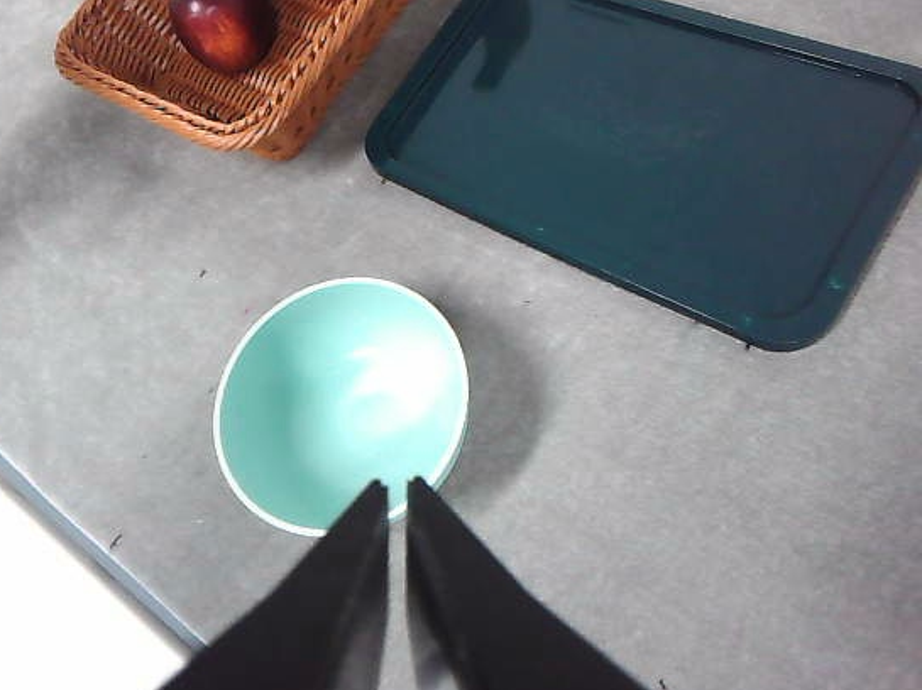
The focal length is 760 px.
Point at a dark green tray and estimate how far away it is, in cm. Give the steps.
Pixel: (716, 163)
Endpoints: (442, 29), (886, 229)
Span in pixels = √((886 - 442)² + (229 - 29)²) = 487 px
True span ≈ 26.8 cm
Depth = focal length × true span / span in pixels = 760 × 26.8 / 487 = 41.8 cm
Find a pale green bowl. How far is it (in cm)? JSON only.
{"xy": [344, 386], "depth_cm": 40.1}
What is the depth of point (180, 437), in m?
0.419
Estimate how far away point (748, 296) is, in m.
0.354
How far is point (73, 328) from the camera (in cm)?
47.2
